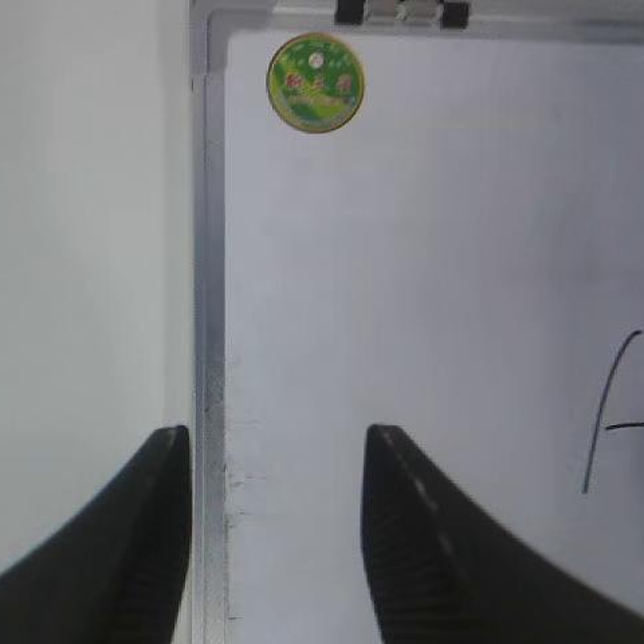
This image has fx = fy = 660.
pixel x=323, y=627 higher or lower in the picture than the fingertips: lower
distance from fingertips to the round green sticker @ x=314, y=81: 0.293 m
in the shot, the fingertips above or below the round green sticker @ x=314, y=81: below
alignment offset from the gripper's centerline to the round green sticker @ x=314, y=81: 0.022 m to the right, 0.057 m up
